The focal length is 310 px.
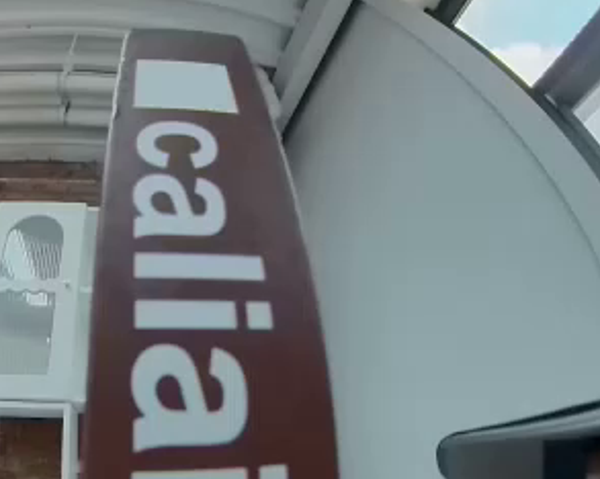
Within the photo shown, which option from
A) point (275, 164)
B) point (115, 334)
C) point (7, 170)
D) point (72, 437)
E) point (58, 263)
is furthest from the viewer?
point (7, 170)

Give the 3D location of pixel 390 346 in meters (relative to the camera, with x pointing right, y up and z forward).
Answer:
(0.353, -0.378, 1.180)

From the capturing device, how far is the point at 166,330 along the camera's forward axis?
56 mm

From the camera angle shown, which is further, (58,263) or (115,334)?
(58,263)

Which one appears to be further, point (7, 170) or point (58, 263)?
point (7, 170)

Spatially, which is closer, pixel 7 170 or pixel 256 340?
pixel 256 340

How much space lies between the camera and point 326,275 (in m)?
1.528

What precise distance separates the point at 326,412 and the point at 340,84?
1.717 m

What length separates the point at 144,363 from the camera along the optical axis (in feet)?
0.165

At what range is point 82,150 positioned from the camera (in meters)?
1.361

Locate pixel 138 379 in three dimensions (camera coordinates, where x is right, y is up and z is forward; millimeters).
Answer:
(-29, -26, 48)

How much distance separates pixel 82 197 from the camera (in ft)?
4.111

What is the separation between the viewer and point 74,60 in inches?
45.22

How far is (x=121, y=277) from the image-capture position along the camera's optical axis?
0.058m

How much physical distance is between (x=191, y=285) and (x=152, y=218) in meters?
0.020

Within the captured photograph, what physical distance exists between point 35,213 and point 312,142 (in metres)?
1.360

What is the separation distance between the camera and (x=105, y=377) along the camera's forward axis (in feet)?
0.149

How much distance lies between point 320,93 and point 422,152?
0.736 metres

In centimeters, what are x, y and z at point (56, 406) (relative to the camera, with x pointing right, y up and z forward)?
(-54.0, -37.1, 48.2)

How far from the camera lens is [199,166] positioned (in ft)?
0.279

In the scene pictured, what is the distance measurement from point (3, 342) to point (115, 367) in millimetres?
826

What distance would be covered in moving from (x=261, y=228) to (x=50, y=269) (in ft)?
2.932

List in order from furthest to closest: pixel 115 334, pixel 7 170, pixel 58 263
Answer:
1. pixel 7 170
2. pixel 58 263
3. pixel 115 334
